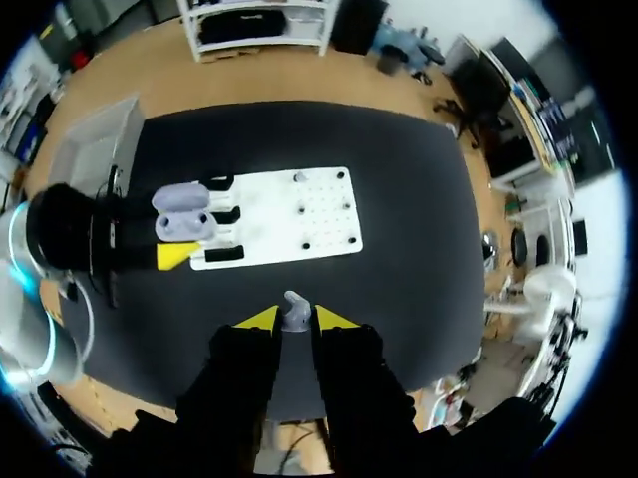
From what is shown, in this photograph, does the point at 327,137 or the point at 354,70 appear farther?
the point at 354,70

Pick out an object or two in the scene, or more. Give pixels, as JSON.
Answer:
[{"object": "small pale earbud", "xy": [293, 309]}]

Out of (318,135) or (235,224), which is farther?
(318,135)

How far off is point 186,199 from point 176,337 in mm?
302

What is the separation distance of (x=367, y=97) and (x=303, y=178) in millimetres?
1513

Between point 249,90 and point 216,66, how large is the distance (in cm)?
52.5

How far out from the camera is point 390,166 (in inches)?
15.83

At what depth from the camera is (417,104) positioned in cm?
144.0

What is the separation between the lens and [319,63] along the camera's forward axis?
1.39m

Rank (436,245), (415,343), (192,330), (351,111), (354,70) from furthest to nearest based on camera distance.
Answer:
(354,70) → (351,111) → (436,245) → (415,343) → (192,330)

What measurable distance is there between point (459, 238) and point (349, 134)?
1.133 feet

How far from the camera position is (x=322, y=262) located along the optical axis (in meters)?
0.35

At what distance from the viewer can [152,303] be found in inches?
11.76

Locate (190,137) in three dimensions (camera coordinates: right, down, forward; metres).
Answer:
(-0.239, -0.198, 0.363)

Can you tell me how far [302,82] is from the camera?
1326 mm

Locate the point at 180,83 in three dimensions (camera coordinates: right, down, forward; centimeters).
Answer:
(-105.5, -127.3, 122.0)

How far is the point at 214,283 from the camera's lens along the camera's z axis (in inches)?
12.73

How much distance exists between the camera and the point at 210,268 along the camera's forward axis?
32.4 cm
